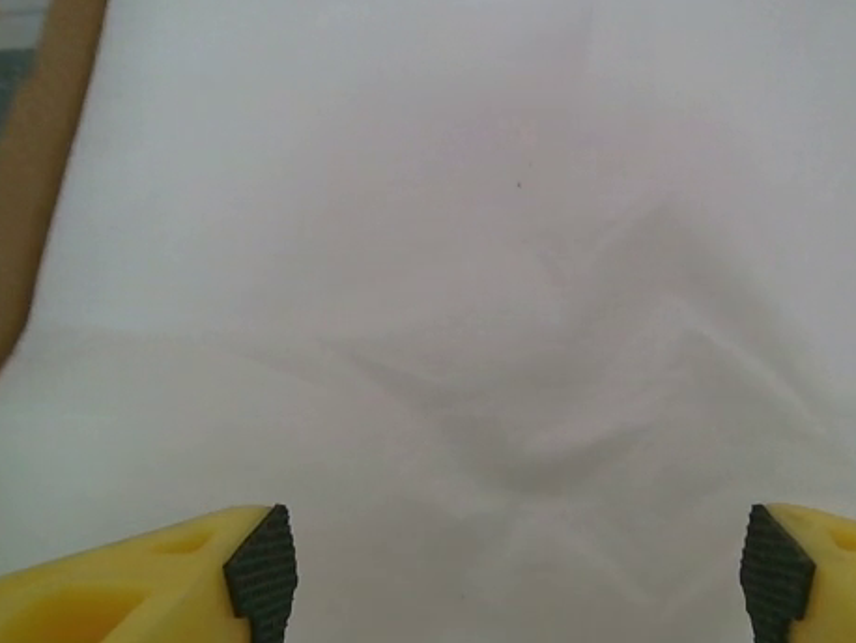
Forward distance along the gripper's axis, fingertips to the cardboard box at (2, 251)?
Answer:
around 5.0 centimeters
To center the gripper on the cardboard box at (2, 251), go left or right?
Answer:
left
